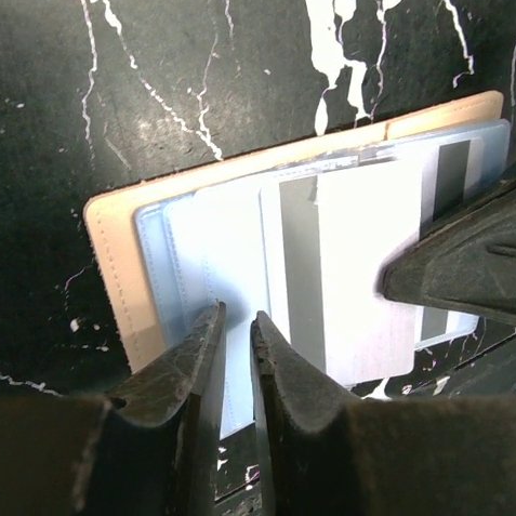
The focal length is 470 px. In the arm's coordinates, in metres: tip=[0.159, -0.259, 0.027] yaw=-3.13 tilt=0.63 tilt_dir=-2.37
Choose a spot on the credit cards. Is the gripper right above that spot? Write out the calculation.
Credit cards: pixel (344, 267)
Going straight down, the gripper lands at: (228, 308)
Offset right in the image ~ 0.041 m
Offset up in the image ~ 0.009 m
Image right, in the arm's axes = (cos(yaw), sin(yaw)) = (cos(-3.13), sin(-3.13)) = (-1.000, -0.012)
Image up, in the arm's axes = (-sin(yaw), cos(yaw)) = (0.012, -1.000)
Move = offset right * image right + offset up * image up = 0.041 * (-1.000, -0.012) + 0.009 * (0.012, -1.000) = (-0.041, -0.009) m
Goal = tip + move = (0.159, -0.259) + (-0.041, -0.009) = (0.118, -0.268) m
Distance to move = sqrt((-0.041)**2 + (-0.009)**2) = 0.042 m
Lined up (within 0.02 m)? 0.042 >= 0.02, so no
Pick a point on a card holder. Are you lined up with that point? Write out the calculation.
Card holder: pixel (117, 267)
Going straight down, the gripper lands at: (228, 308)
Offset right in the image ~ -0.033 m
Offset up in the image ~ 0.020 m
Image right, in the arm's axes = (cos(yaw), sin(yaw)) = (cos(-3.13), sin(-3.13)) = (-1.000, -0.012)
Image up, in the arm's axes = (-sin(yaw), cos(yaw)) = (0.012, -1.000)
Move = offset right * image right + offset up * image up = -0.033 * (-1.000, -0.012) + 0.020 * (0.012, -1.000) = (0.033, -0.020) m
Goal = tip + move = (0.159, -0.259) + (0.033, -0.020) = (0.192, -0.279) m
Distance to move = sqrt(0.033**2 + (-0.020)**2) = 0.039 m
Lined up (within 0.02 m)? 0.039 >= 0.02, so no
